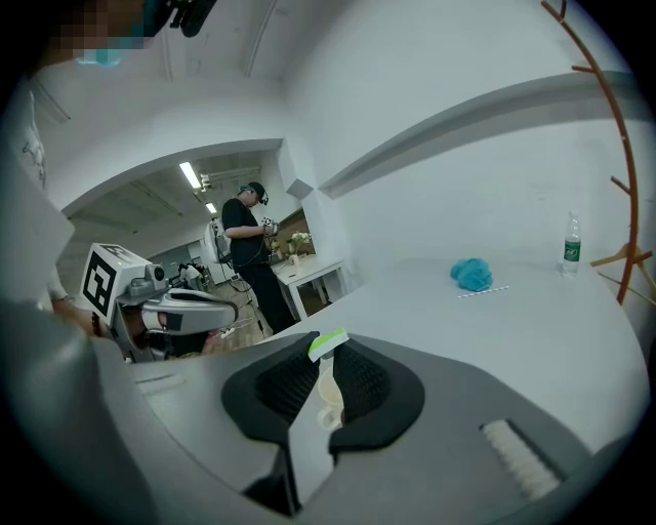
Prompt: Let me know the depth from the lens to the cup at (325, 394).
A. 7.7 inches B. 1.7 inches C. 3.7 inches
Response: A

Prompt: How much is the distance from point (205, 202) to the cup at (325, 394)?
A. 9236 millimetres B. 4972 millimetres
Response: B

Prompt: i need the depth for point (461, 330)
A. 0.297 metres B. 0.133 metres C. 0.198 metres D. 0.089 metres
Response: A

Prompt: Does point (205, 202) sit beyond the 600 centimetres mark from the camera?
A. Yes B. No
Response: B

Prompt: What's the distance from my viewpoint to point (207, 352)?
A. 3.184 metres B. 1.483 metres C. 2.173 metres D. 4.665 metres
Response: B

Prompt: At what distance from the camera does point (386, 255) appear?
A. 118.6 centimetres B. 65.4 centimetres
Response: A

